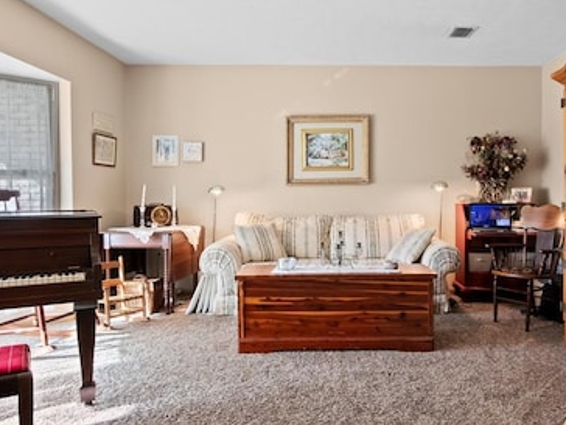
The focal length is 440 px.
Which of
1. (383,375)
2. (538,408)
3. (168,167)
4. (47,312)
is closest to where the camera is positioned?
(538,408)

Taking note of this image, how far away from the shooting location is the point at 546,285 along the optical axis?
3603 mm

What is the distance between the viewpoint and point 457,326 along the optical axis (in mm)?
3517

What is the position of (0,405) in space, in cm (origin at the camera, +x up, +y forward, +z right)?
(-101, 258, -146)

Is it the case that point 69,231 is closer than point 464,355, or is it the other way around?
point 69,231

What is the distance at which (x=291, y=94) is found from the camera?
196 inches

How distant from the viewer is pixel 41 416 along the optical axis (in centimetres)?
242

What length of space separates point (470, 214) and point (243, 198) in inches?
97.9

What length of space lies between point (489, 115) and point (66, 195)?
4.39 m

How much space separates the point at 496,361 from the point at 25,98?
4.35 m

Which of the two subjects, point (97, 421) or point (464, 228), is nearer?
point (97, 421)

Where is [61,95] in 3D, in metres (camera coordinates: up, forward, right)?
(1.06, 4.26, -1.95)

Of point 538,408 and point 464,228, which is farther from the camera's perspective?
point 464,228

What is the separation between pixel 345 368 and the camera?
2.79 metres

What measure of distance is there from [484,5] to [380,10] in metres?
0.79

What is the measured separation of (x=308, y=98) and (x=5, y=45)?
8.96 ft

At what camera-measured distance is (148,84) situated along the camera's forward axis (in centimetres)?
516

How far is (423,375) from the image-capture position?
8.55ft

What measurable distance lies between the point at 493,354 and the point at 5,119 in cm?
436

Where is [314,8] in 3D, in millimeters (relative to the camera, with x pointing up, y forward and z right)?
(1571, 3366, 262)

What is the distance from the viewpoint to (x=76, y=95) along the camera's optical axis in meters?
4.32

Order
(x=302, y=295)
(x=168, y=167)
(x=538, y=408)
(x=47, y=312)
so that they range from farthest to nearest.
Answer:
(x=168, y=167)
(x=47, y=312)
(x=302, y=295)
(x=538, y=408)

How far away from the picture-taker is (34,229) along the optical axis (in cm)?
224
